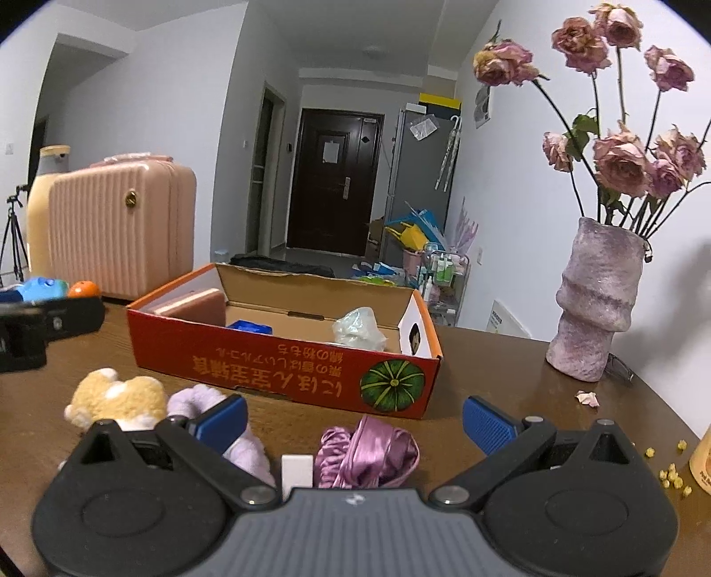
### Give me the depth of the fluffy lilac scrunchie located at (200,400).
The fluffy lilac scrunchie located at (200,400) sits 20.8 centimetres from the camera.

### Can you tell if the tan plush toy located at (117,397) is closer to the camera than the red cardboard box located at (284,368)?
Yes.

### Depth reading at the purple satin scrunchie located at (369,450)?
The distance from the camera to the purple satin scrunchie located at (369,450) comes out to 18.7 centimetres.

